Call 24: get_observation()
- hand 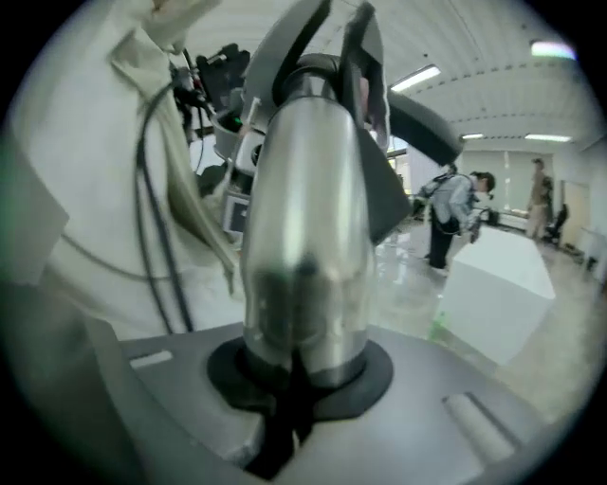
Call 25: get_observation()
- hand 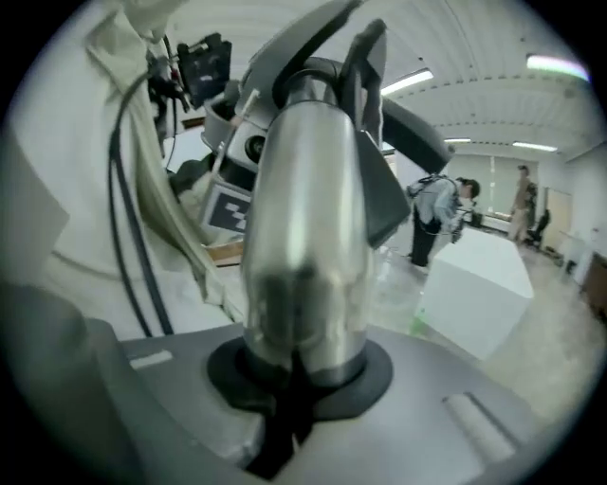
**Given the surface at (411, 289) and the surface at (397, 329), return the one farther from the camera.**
The surface at (411, 289).

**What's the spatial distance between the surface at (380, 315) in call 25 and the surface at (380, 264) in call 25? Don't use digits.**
Eighty-seven centimetres.

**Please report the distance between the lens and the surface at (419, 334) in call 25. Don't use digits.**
Seventy-five centimetres.

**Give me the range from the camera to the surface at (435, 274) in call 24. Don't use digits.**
One hundred thirty-one centimetres.

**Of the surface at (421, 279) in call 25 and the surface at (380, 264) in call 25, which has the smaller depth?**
The surface at (421, 279) in call 25.

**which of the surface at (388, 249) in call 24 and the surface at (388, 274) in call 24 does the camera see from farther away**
The surface at (388, 249) in call 24.

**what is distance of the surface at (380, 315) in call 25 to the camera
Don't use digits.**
One hundred one centimetres.

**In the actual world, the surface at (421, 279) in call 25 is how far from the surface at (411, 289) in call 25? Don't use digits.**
Twenty-six centimetres.

